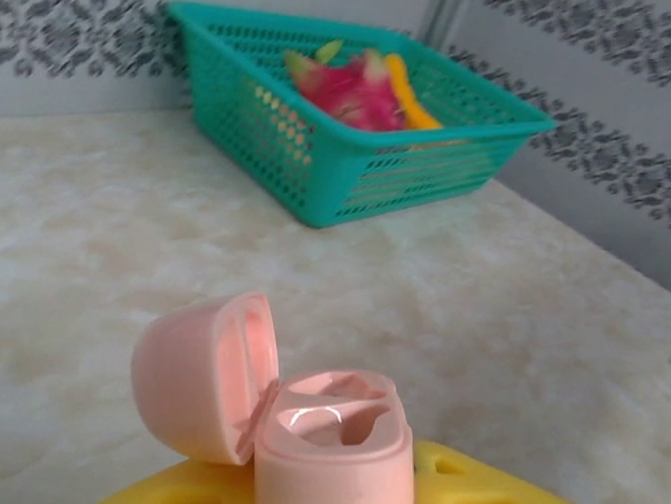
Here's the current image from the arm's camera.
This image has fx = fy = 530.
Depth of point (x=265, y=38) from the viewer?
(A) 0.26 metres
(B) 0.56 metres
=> B
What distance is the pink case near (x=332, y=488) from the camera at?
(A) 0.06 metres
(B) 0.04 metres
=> A
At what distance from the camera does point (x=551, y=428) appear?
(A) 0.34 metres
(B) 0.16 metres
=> A
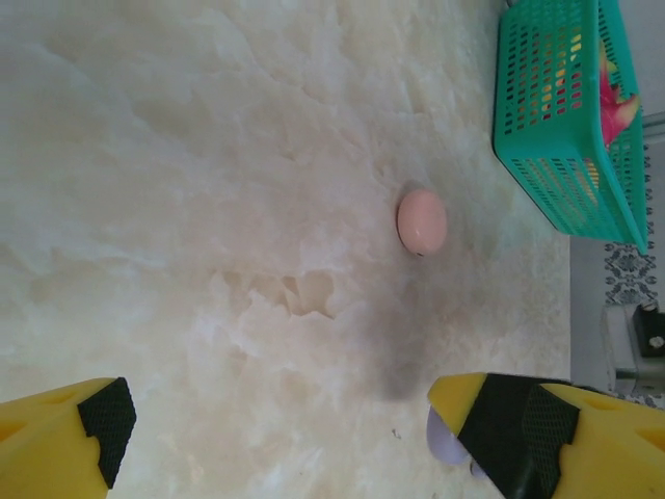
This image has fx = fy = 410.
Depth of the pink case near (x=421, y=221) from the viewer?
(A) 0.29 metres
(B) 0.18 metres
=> A
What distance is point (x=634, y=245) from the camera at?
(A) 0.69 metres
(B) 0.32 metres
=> A
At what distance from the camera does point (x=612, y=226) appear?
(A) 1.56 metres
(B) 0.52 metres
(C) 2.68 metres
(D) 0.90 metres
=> B
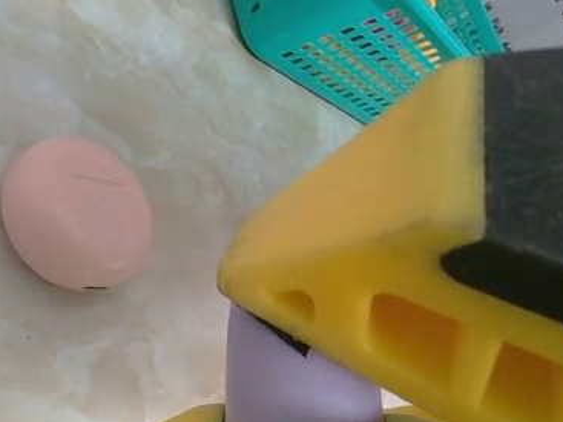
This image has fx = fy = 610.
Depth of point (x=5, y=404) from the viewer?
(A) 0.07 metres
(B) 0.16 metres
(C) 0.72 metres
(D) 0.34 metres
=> B
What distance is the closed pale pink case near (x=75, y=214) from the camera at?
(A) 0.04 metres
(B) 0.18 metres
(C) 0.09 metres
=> B
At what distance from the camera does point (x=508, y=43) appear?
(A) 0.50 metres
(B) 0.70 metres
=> B
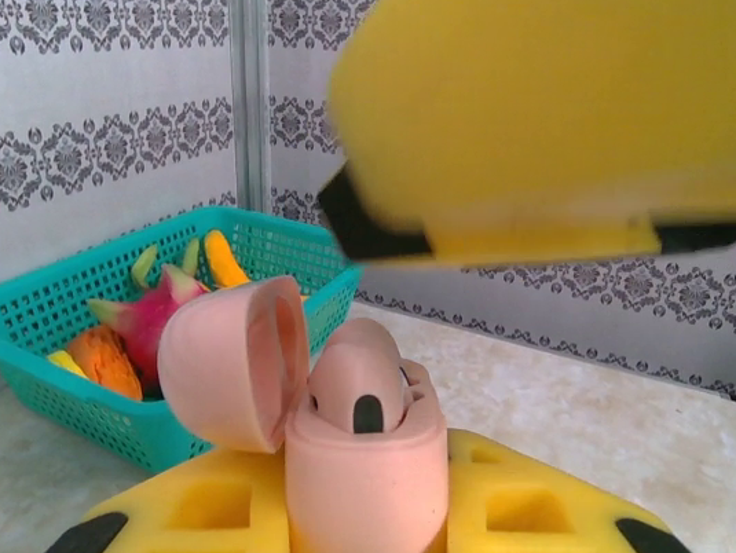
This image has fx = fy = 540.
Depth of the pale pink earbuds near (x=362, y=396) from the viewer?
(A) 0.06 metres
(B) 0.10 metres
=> A
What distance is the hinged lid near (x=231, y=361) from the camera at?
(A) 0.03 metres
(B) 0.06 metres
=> B
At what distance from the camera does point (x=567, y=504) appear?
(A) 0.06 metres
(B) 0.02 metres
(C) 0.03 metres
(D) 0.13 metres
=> A
